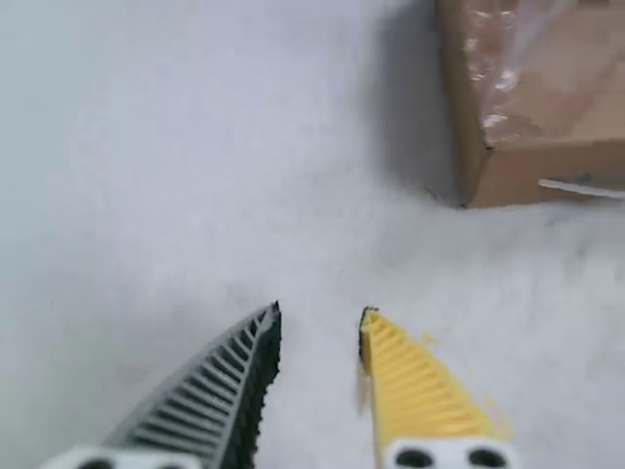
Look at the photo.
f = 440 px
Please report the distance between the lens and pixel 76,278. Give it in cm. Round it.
It's 21 cm away.

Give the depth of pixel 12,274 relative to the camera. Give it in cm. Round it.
Estimated at 22 cm.

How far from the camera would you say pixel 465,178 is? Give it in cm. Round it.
I'd say 20 cm.

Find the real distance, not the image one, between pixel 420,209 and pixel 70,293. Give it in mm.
I'd say 168 mm.

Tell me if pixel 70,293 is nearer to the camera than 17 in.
Yes

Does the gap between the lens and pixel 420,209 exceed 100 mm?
Yes

